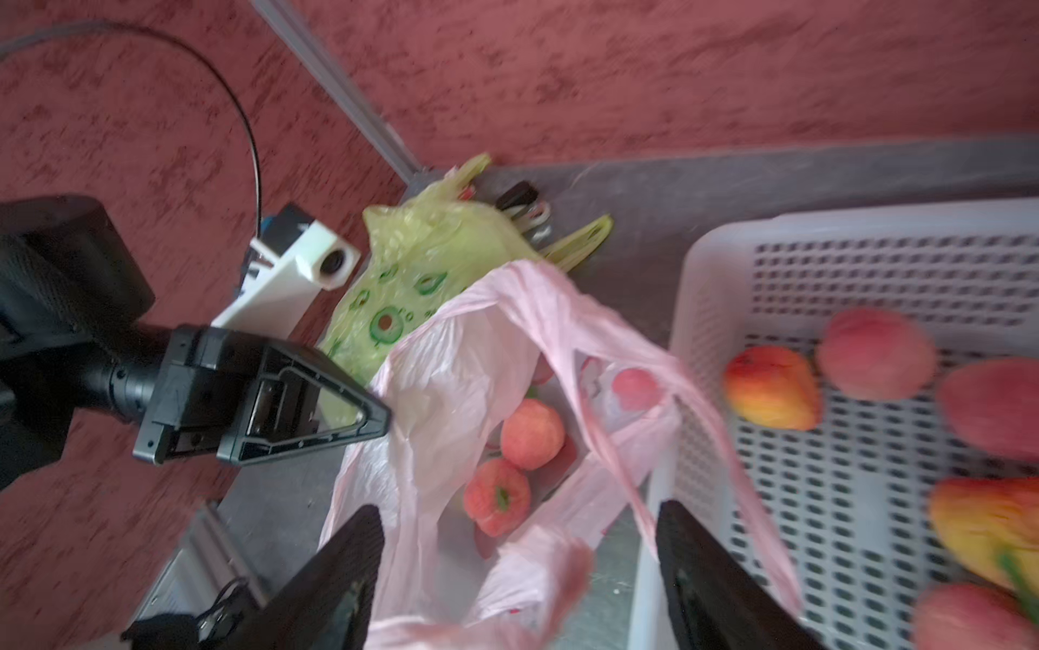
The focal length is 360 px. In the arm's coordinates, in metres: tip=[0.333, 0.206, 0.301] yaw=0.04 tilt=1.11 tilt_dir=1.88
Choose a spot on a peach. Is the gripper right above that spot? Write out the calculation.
Peach: pixel (874, 353)
Where the gripper would land: (675, 561)
Gap right in the picture ≈ 0.167 m
Gap up in the picture ≈ 0.114 m
Picture right, in the arm's axes = (cos(yaw), sin(yaw)) = (cos(0.04), sin(0.04)) = (0.999, 0.040)
Picture up, in the arm's axes = (-sin(yaw), cos(yaw)) = (-0.040, 0.999)
Move = gap right * picture right + gap up * picture up = 0.167 * (0.999, 0.040) + 0.114 * (-0.040, 0.999) = (0.162, 0.121) m
Goal = tip + move = (0.333, 0.206) + (0.162, 0.121) = (0.495, 0.327) m
Distance to move = sqrt(0.162^2 + 0.121^2) = 0.202 m
Lined up (within 0.02 m)? 0.202 >= 0.02, so no
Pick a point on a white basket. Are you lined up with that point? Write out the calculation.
White basket: pixel (943, 262)
Where the gripper would land: (675, 561)
Gap right in the picture ≈ 0.226 m
Gap up in the picture ≈ 0.165 m
Picture right, in the arm's axes = (cos(yaw), sin(yaw)) = (cos(0.04), sin(0.04)) = (0.999, 0.040)
Picture up, in the arm's axes = (-sin(yaw), cos(yaw)) = (-0.040, 0.999)
Move = gap right * picture right + gap up * picture up = 0.226 * (0.999, 0.040) + 0.165 * (-0.040, 0.999) = (0.219, 0.174) m
Goal = tip + move = (0.333, 0.206) + (0.219, 0.174) = (0.552, 0.380) m
Distance to move = sqrt(0.219^2 + 0.174^2) = 0.280 m
Lined up (within 0.02 m)? 0.280 >= 0.02, so no
